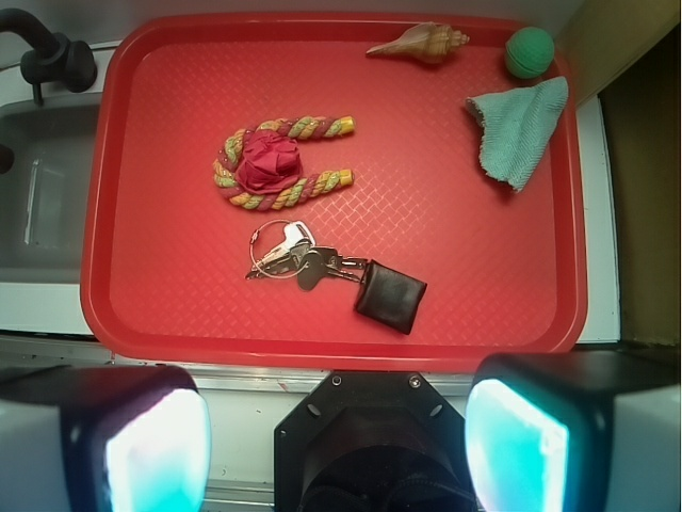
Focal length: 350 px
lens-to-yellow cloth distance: not in the image
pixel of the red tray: (x=160, y=320)
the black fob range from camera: 11 in
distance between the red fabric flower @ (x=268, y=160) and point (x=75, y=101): 8 in
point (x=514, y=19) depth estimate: 11 in
